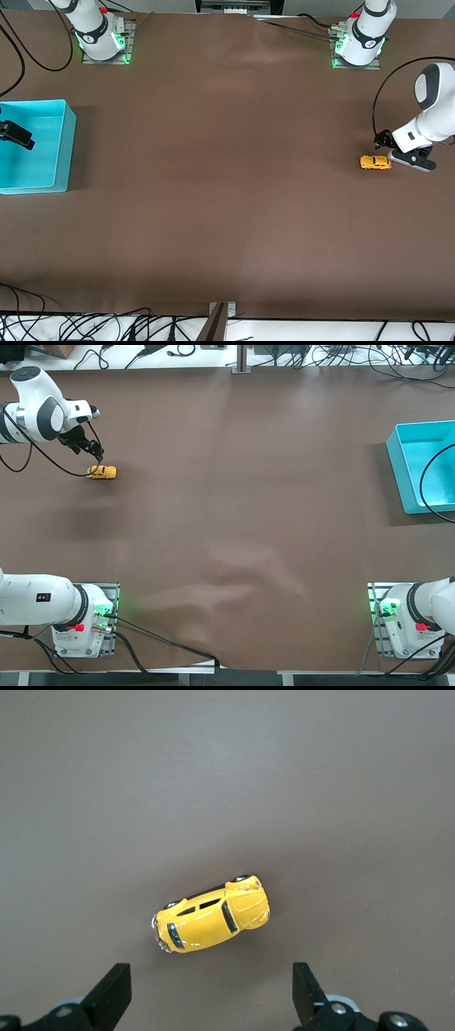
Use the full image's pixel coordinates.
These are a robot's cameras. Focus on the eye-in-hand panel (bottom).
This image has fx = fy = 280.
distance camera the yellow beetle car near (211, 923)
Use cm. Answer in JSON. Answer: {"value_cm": 23.4}
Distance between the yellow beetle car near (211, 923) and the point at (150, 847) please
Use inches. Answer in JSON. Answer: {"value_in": 3.5}
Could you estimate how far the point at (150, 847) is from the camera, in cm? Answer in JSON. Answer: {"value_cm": 25.4}
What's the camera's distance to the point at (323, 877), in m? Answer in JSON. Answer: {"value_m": 0.266}
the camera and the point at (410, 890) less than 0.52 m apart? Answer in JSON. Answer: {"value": true}
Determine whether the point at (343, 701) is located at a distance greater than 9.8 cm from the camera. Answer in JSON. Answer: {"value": true}
